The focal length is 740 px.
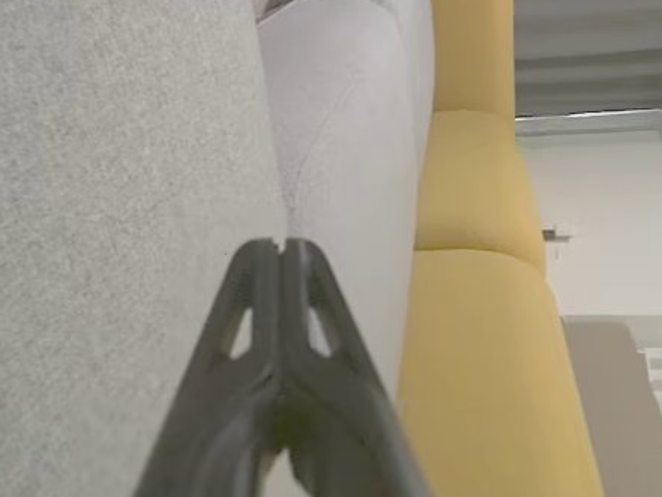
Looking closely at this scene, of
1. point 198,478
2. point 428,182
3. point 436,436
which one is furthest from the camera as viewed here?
point 428,182

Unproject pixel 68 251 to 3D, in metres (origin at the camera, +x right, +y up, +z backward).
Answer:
(-0.069, -0.001, -0.188)

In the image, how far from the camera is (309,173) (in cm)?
70.6

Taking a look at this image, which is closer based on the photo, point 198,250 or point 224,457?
point 224,457

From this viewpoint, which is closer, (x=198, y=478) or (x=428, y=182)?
(x=198, y=478)

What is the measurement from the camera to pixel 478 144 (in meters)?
2.48

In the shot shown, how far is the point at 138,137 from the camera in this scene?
0.23m

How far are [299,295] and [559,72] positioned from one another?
3.86 metres

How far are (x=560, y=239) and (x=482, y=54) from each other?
0.79m

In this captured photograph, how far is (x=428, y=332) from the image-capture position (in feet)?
4.85

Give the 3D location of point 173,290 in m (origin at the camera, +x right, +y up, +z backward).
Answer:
(-0.054, -0.014, -0.249)

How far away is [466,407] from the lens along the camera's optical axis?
4.123 ft

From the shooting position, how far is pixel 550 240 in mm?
2500

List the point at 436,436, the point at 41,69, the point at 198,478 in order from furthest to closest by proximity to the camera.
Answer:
the point at 436,436 > the point at 41,69 > the point at 198,478

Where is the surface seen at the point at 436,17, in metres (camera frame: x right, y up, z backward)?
(0.394, 0.873, -2.760)

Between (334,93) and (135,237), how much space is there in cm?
71.4

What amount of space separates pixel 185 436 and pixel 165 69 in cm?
19.8

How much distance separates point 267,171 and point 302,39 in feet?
2.60

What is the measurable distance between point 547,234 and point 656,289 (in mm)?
462

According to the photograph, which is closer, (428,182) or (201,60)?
(201,60)

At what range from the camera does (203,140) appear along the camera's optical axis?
28.2 cm

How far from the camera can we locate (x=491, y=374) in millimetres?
1342

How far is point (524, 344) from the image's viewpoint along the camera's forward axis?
1.43 m
